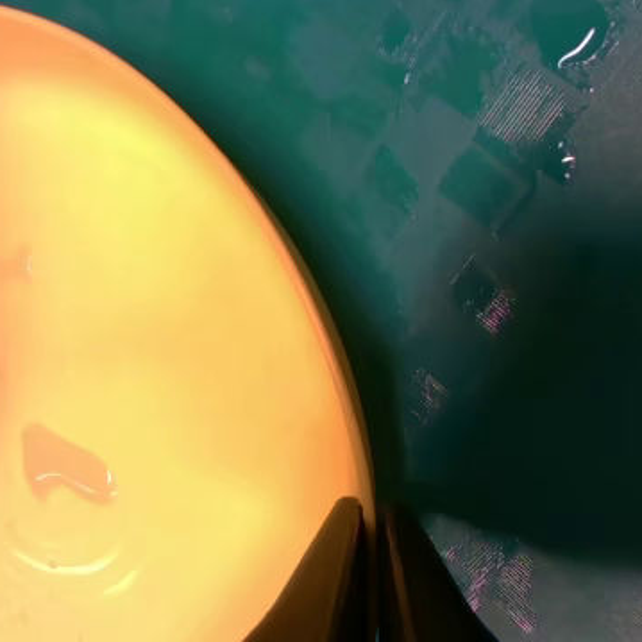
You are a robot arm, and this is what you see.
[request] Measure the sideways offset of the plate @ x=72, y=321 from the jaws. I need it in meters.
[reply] left by 0.06 metres
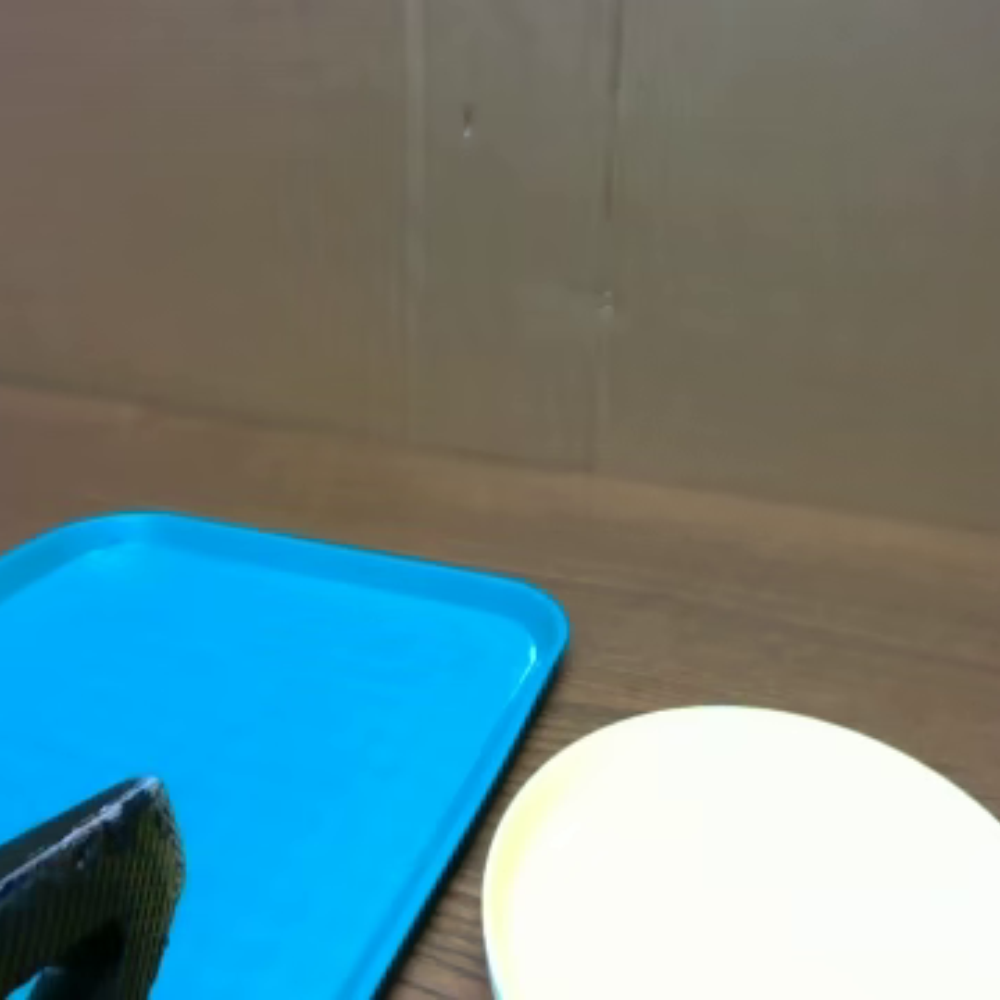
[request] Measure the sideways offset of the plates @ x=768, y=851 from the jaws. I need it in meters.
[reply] right by 0.06 metres
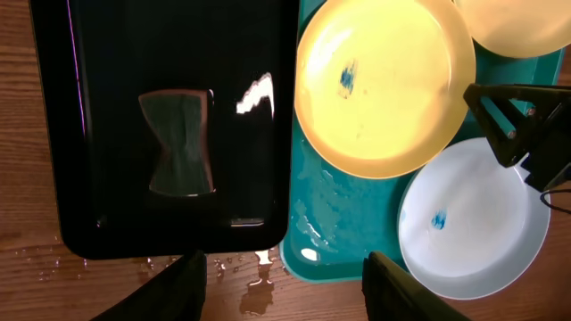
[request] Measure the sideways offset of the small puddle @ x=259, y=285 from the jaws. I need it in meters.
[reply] left by 0.03 metres
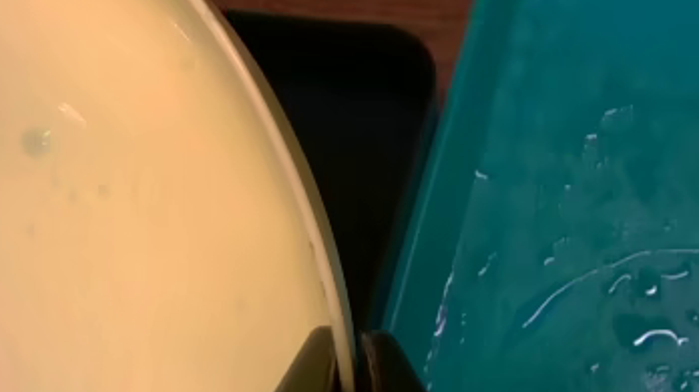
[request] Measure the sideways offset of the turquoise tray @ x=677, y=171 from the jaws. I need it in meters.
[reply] right by 0.12 metres
